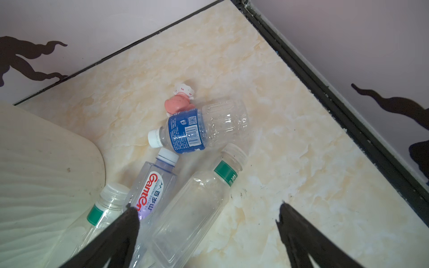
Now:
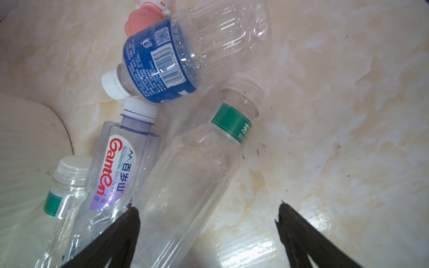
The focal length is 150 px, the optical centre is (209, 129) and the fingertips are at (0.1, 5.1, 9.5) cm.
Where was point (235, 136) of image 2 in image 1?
[227, 181]
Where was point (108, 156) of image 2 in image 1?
[147, 184]
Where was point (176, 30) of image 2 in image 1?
[200, 118]
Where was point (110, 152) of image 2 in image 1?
[149, 182]
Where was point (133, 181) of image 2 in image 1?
[158, 204]
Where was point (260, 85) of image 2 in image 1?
[243, 153]
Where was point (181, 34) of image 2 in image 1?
[203, 121]
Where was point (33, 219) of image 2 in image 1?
[76, 226]
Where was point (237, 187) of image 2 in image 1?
[225, 219]
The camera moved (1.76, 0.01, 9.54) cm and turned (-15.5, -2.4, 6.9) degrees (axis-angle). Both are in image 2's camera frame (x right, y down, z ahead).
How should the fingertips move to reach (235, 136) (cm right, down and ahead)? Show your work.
In image 1: (227, 181)
Lens distortion: small
Without the rotation = (227, 181) rotated by (15.5, 2.4, -6.9) degrees = (236, 136)
Shift in x = 236 − 235 = 1 px, too small to triangulate
Depth by eye ≈ 13.5 cm
Right of the camera = (x − centre x) × depth / focal length = (235 − 209) × 13.5 / 150 = 2.3 cm
Down from the camera = (y − centre y) × depth / focal length = (136 − 129) × 13.5 / 150 = 0.6 cm
From the fingertips = (right, down, depth) − fingertips = (2.3, 0.6, 13.5) − (0.1, 5.1, 9.5) = (2.2, -4.5, 4.0) cm
Between the fingers? no
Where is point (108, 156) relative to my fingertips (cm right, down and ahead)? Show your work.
In image 1: (147, 184)
Lens distortion: small
Without the rotation = (147, 184) rotated by (15.5, 2.4, -6.9) degrees = (162, 147)
Shift in x = 162 − 108 = 54 px
Pixels from centre = 162 − 209 = -47 px
Depth = (focal length × move right − pixels from centre × move ahead) / shift = (150 × 1.76 − (-47) × 9.54) / 54 = (264 − (-448.38)) / 54 = 712.38 / 54 = 13.2 cm
Right of the camera ≈ -8.8 cm
Down from the camera ≈ 2.2 cm
From the fingertips = (right, down, depth) − fingertips = (-8.8, 2.2, 13.2) − (0.1, 5.1, 9.5) = (-8.9, -2.9, 3.7) cm
Between the fingers? no
